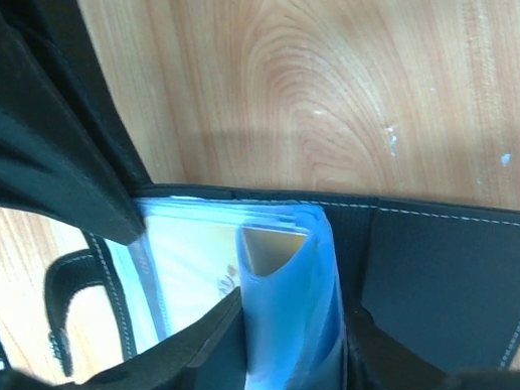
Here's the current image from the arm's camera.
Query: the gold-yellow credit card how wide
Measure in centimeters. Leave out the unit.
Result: 1.6
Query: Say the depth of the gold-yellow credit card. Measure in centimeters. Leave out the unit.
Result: 13.0
